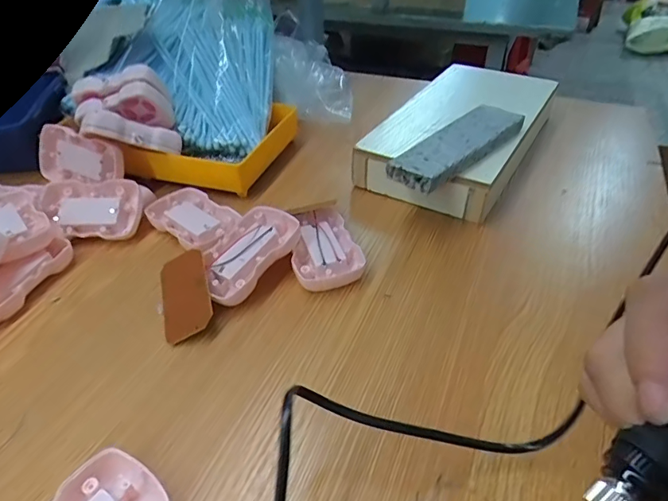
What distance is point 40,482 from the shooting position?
0.804 ft

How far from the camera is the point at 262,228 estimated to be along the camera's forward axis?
0.364m

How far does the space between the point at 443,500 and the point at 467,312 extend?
13.4cm

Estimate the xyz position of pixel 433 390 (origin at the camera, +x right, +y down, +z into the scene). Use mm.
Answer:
(62, 87, 284)

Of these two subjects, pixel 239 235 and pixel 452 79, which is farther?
pixel 452 79

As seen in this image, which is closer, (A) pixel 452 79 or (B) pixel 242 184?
(B) pixel 242 184

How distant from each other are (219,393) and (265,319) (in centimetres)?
6.4

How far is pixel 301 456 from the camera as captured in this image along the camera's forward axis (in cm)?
25.1

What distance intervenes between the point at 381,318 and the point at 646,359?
0.192 metres

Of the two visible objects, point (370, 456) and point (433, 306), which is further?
point (433, 306)

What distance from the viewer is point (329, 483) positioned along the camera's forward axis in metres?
0.240

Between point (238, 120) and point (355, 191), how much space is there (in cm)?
14.5

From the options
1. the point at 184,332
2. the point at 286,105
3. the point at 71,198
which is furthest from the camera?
the point at 286,105

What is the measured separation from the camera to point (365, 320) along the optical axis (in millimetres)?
326

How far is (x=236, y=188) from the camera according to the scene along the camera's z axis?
441 millimetres

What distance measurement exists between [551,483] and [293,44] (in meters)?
0.545

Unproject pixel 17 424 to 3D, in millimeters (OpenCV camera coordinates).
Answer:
(-189, 104, 273)

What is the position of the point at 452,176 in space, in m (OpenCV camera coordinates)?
(0.100, -0.062, 0.383)

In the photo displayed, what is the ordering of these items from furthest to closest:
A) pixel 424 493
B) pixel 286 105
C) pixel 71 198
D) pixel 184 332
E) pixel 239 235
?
pixel 286 105, pixel 71 198, pixel 239 235, pixel 184 332, pixel 424 493

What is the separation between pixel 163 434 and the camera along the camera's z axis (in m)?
0.263

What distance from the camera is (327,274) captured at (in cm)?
34.8

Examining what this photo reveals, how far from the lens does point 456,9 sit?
0.917m

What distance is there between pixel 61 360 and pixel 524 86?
21.38 inches
